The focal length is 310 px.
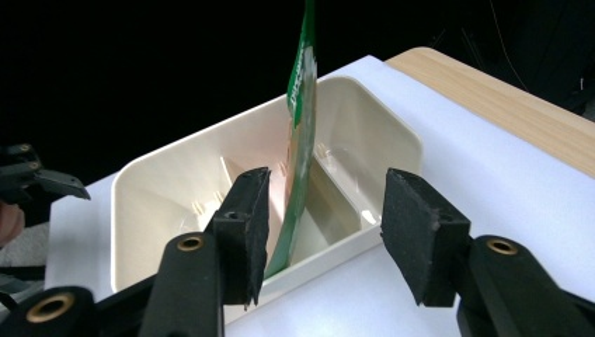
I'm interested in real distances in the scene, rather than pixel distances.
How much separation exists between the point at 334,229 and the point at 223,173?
12.7cm

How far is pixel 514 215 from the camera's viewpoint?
10.32 inches

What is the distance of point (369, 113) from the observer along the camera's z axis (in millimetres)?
279

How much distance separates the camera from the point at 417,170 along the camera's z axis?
9.33 inches

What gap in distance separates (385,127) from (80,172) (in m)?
1.172

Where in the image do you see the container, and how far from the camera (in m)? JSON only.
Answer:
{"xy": [162, 190], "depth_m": 0.299}

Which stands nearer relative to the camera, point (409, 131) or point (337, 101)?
point (409, 131)

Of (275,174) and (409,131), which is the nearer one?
(409,131)

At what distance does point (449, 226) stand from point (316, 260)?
0.167 m

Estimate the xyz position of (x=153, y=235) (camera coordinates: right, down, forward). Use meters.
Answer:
(-0.127, 0.060, 0.270)

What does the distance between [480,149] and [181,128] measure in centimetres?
104.8

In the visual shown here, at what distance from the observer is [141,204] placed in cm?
27.4

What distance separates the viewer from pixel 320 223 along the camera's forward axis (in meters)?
0.294

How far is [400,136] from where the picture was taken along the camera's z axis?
0.807 ft

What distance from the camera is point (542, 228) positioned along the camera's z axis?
24.9 centimetres

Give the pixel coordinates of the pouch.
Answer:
(298,141)

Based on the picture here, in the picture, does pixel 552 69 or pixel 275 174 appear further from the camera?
pixel 552 69

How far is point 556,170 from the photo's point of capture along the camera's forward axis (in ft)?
0.927

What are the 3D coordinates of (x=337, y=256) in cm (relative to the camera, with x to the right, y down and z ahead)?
(3.2, 6.9, 24.0)
